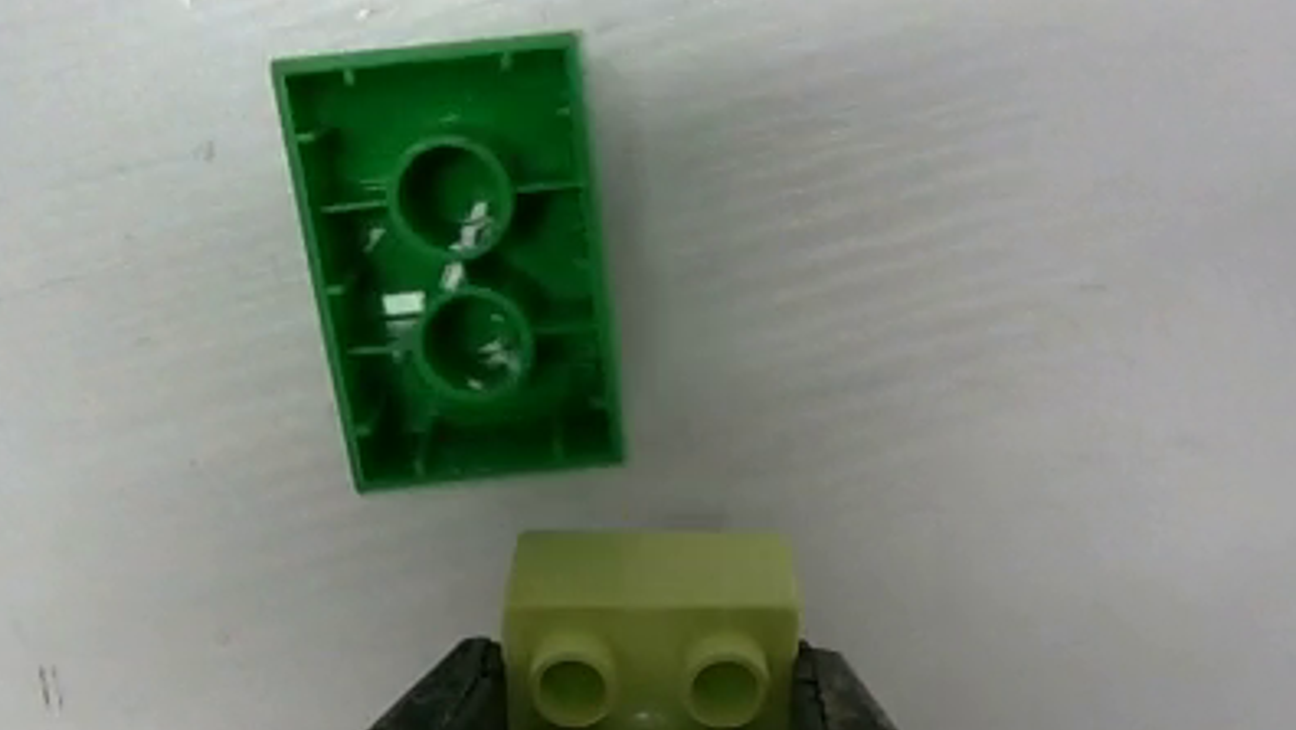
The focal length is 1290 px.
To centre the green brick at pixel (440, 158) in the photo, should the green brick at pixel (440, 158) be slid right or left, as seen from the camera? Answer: right
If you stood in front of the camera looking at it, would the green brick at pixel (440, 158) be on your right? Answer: yes
